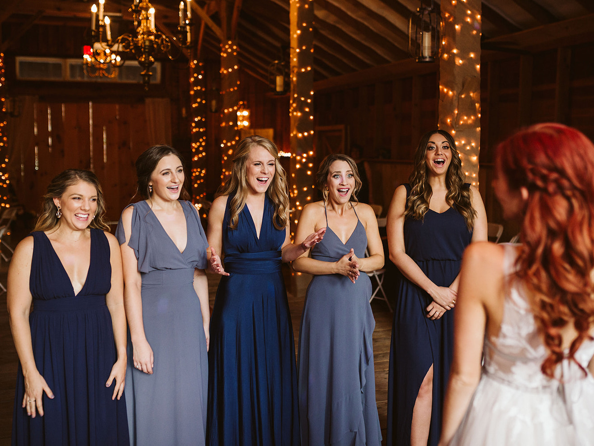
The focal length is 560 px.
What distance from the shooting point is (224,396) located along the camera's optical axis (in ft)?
8.06

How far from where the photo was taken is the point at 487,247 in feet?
4.07

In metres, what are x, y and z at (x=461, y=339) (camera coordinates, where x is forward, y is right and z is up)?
(1.28, 0.38, -0.27)

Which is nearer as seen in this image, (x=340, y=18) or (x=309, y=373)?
(x=309, y=373)

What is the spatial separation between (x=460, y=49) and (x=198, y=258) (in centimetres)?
203

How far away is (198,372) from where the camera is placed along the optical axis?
2.40m

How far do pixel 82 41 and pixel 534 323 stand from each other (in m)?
13.3

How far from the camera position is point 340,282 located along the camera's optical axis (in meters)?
2.55

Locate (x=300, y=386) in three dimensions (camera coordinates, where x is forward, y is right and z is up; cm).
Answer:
(262, 1, -76)

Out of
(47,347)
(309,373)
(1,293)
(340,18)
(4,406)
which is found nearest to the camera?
(47,347)

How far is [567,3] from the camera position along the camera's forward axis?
5760 mm

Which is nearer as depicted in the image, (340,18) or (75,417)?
(75,417)

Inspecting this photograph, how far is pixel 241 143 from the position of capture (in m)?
2.51

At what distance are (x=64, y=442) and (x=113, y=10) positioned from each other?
34.7 ft

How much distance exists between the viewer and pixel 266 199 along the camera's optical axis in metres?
2.60

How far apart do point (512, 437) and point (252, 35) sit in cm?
1174

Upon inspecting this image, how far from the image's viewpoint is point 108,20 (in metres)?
5.03

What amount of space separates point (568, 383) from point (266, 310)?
1429mm

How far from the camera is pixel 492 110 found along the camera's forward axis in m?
7.45

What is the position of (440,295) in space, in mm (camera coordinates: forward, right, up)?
(2482, 638, -324)

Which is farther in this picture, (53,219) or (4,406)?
(4,406)

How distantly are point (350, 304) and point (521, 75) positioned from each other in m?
5.46

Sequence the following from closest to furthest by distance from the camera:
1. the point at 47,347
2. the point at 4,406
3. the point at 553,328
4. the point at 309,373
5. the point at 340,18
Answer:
the point at 553,328 < the point at 47,347 < the point at 309,373 < the point at 4,406 < the point at 340,18
